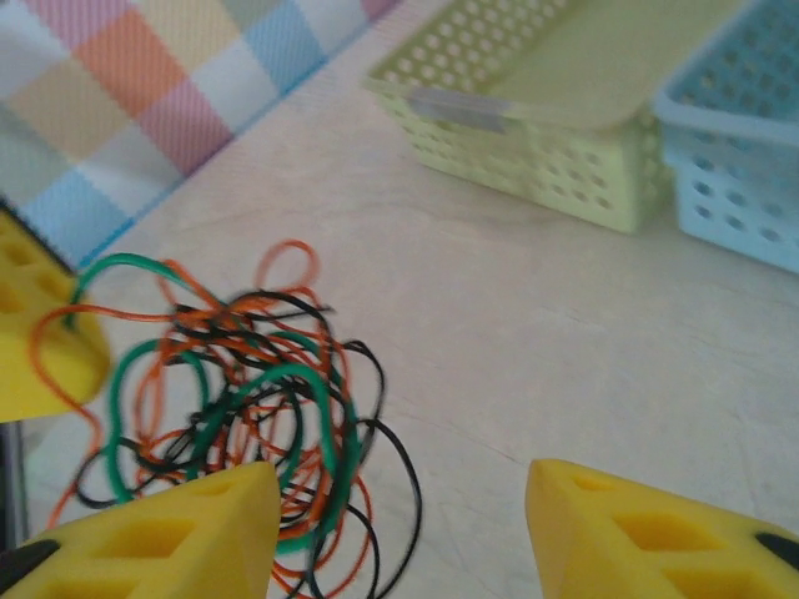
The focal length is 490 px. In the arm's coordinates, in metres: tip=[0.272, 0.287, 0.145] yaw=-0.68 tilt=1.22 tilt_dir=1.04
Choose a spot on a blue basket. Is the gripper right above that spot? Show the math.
Blue basket: pixel (730, 84)
Where the gripper would land: below the picture
Gap right in the picture: about 0.140 m
Gap up in the picture: about 0.190 m
Picture right, in the arm's axes = (cos(yaw), sin(yaw)) = (cos(-0.68), sin(-0.68)) = (0.778, -0.629)
Picture up, in the arm's axes = (-sin(yaw), cos(yaw)) = (0.629, 0.778)
Move = gap right * picture right + gap up * picture up = 0.140 * (0.778, -0.629) + 0.190 * (0.629, 0.778) = (0.228, 0.060) m
New position = tip + move = (0.272, 0.287) + (0.228, 0.060) = (0.500, 0.347) m
Distance to move = sqrt(0.228^2 + 0.060^2) = 0.236 m
Lined up (within 0.02 m)? 0.236 >= 0.02, so no
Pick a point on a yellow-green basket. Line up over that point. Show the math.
Yellow-green basket: pixel (562, 131)
Where the gripper would land: below the picture
Gap right in the picture: about 0.062 m
Gap up in the picture: about 0.181 m
Picture right, in the arm's axes = (cos(yaw), sin(yaw)) = (cos(-0.68), sin(-0.68)) = (0.778, -0.629)
Picture up, in the arm's axes = (-sin(yaw), cos(yaw)) = (0.629, 0.778)
Move = gap right * picture right + gap up * picture up = 0.062 * (0.778, -0.629) + 0.181 * (0.629, 0.778) = (0.162, 0.102) m
New position = tip + move = (0.272, 0.287) + (0.162, 0.102) = (0.434, 0.389) m
Distance to move = sqrt(0.162^2 + 0.102^2) = 0.191 m
Lined up before the move (within 0.02 m)? 0.191 >= 0.02, so no
